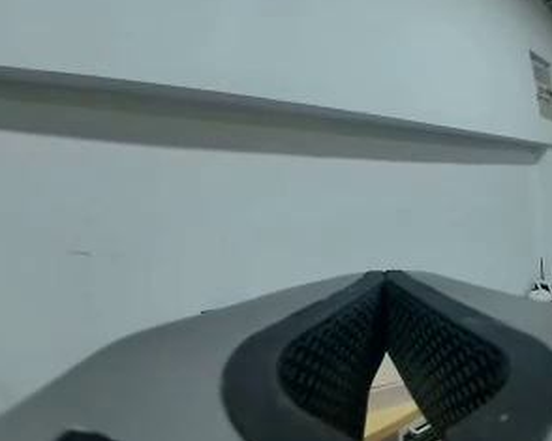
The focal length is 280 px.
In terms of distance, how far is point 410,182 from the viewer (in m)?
1.23

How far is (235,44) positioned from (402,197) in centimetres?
95.7

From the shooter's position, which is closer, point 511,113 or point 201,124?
point 201,124

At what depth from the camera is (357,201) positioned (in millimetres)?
1169

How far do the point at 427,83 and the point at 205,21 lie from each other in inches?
37.12

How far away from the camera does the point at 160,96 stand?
925 mm

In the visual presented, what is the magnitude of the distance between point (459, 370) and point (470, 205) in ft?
5.40

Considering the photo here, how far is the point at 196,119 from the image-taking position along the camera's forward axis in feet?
3.21

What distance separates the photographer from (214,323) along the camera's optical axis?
9.1cm

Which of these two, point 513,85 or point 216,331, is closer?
point 216,331

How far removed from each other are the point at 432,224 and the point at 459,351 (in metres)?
1.42

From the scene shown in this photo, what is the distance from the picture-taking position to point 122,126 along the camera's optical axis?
3.049ft

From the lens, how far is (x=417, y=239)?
4.169 feet

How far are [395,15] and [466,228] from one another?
121.1 cm

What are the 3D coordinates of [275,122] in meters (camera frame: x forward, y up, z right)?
(1.044, 0.358, -0.016)

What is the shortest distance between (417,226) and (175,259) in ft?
3.38

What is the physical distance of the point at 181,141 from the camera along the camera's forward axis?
3.213 feet

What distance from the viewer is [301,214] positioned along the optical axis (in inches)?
43.75

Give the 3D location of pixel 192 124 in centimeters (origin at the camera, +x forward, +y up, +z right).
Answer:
(98.1, 31.1, -30.0)

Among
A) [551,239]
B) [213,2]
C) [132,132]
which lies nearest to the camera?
[213,2]

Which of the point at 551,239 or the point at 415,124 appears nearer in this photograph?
the point at 415,124

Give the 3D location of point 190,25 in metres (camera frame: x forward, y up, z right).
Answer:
(0.780, 0.571, -0.308)

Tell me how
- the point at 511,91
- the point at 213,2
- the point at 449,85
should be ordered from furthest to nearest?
the point at 511,91, the point at 449,85, the point at 213,2
